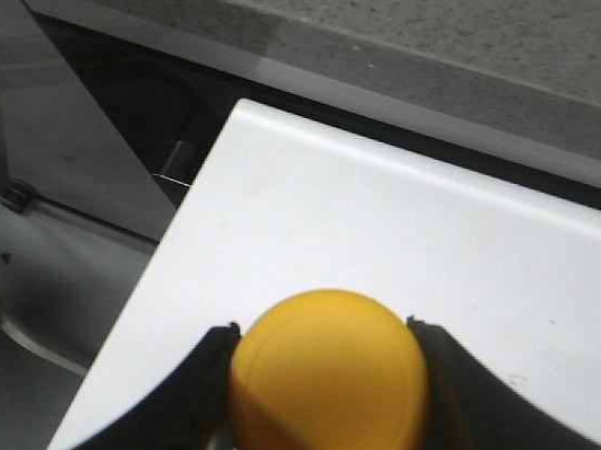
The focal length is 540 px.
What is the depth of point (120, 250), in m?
1.123
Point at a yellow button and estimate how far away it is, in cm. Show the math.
Position in the image: (328, 388)
Opposite edges: (229, 399), (427, 399)
Size in pixels = 427 - 229 = 198 px
Real size ≈ 3.8 cm
Depth = focal length * real size / size in pixels = 540 * 3.8 / 198 = 10.4 cm
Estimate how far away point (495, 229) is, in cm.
32.9
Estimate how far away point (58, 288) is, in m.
1.102
